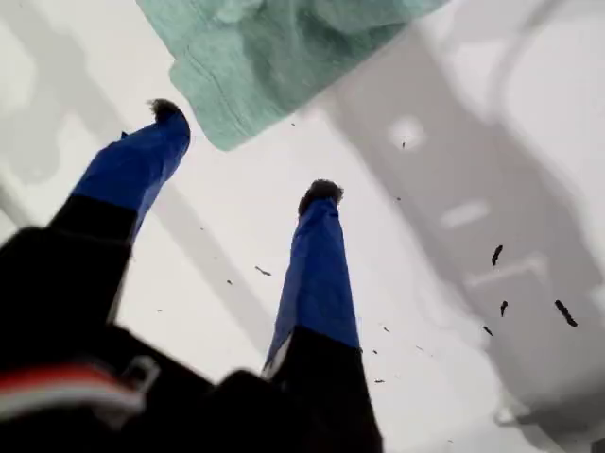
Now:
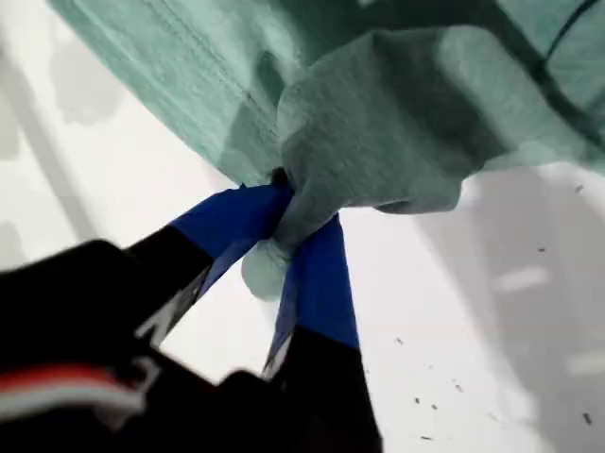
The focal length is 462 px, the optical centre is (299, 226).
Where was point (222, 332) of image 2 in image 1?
[192, 330]
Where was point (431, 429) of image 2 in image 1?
[378, 372]
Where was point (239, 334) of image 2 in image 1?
[205, 328]
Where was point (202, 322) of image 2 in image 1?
[173, 325]
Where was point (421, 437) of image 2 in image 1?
[373, 382]
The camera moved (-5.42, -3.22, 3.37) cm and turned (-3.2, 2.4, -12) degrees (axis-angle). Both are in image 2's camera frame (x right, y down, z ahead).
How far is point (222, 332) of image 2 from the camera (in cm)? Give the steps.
Match in image 1: (192, 330)
Lens distortion: small
Without the rotation = (192, 330) rotated by (3.2, -2.4, 12) degrees = (156, 278)
Parallax in x = 156 - 222 = -66 px
Pixels from centre = 156 - 299 = -143 px
Depth = (focal length * move right - pixels from centre * move ahead) / parallax = (462 * (-5.42) - (-143) * 3.37) / (-66) = (-2504.04 - (-481.91)) / (-66) = -2022.13 / (-66) = 30.6 cm
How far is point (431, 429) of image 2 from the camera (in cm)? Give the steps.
Match in image 1: (378, 372)
Lens distortion: small
Without the rotation = (378, 372) rotated by (3.2, -2.4, 12) degrees = (329, 354)
Parallax in x = 329 - 431 = -102 px
Pixels from centre = 329 - 299 = 30 px
Depth = (focal length * move right - pixels from centre * move ahead) / parallax = (462 * (-5.42) - 30 * 3.37) / (-102) = (-2504.04 - 101.1) / (-102) = -2605.14 / (-102) = 25.5 cm
